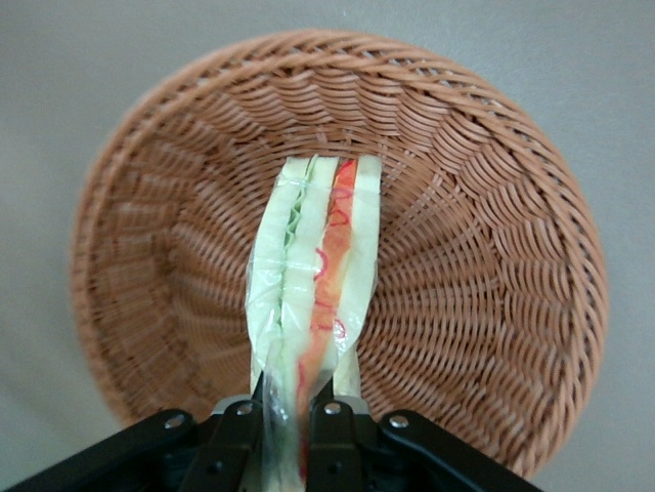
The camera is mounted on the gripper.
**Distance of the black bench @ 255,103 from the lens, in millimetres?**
The camera can't see the black bench from here.

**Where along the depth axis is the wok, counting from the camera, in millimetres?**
No wok in view, so I can't say.

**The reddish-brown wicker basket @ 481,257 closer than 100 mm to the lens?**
no

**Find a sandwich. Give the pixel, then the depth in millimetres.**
312,278, 148 mm

